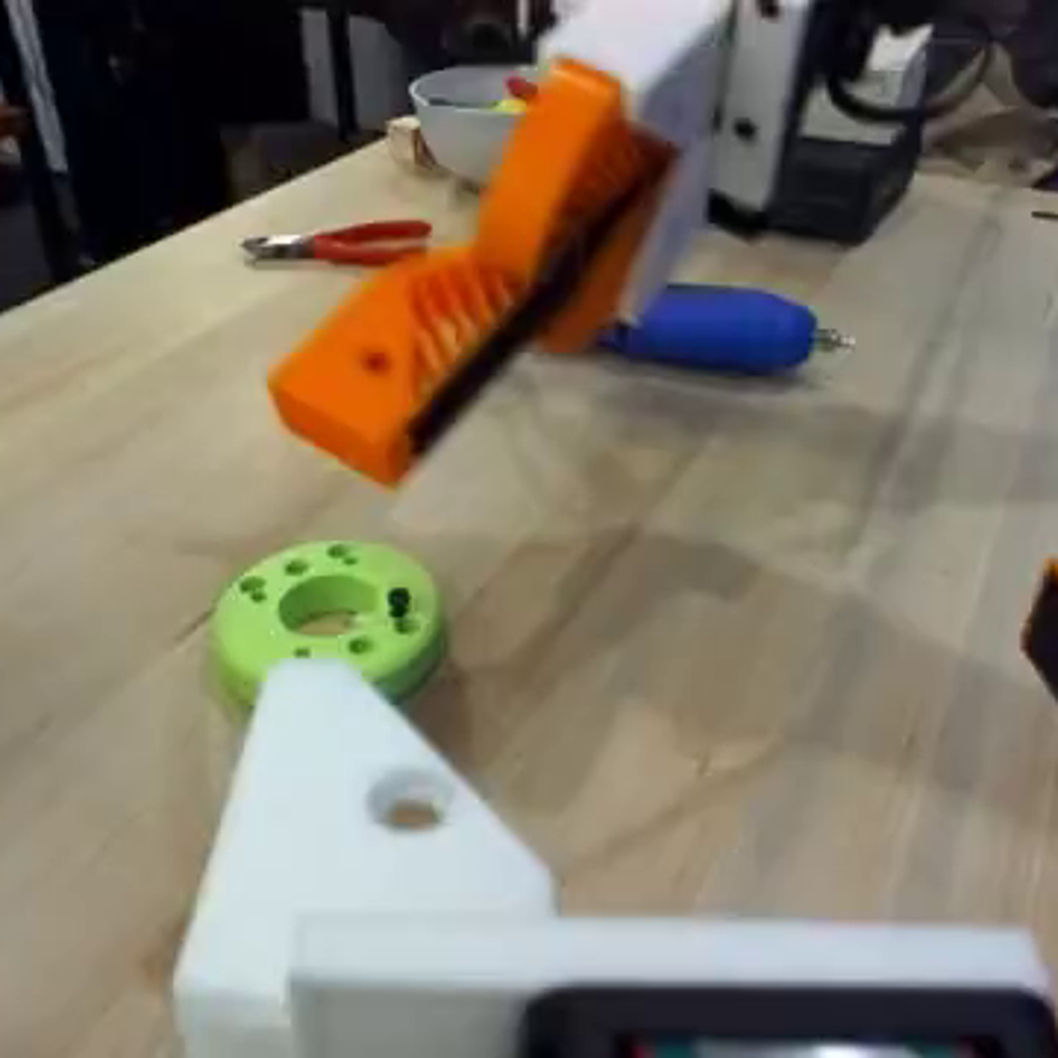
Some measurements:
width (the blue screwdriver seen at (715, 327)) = 45 mm.
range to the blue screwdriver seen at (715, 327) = 594 mm.
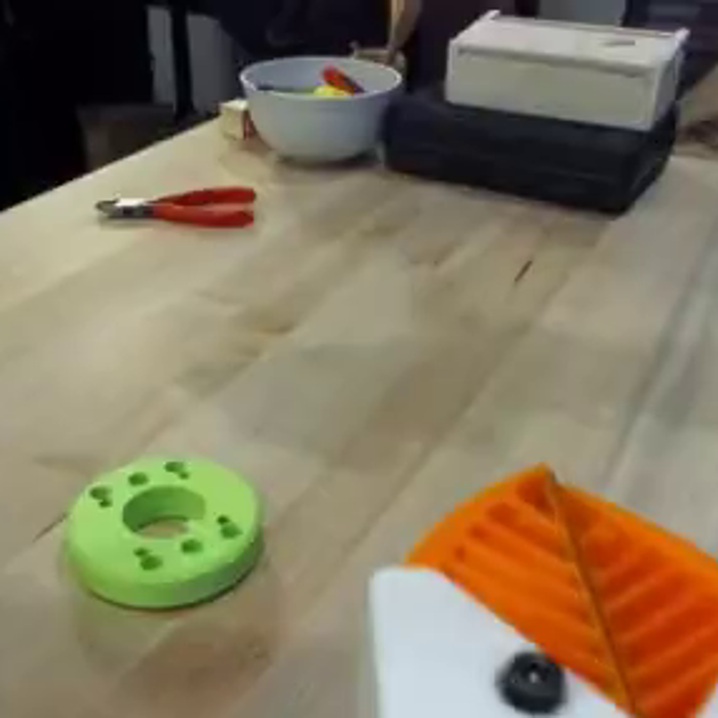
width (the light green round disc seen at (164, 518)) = 86 mm.
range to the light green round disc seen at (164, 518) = 439 mm.
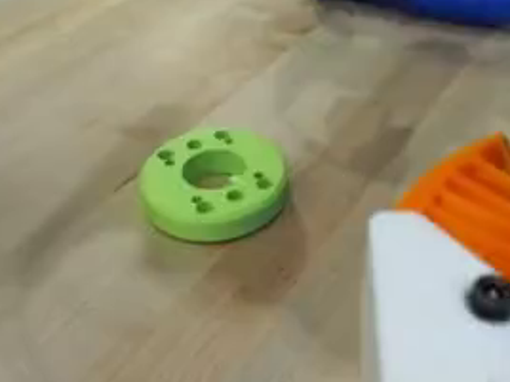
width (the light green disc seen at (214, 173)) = 87 mm.
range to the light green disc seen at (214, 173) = 438 mm.
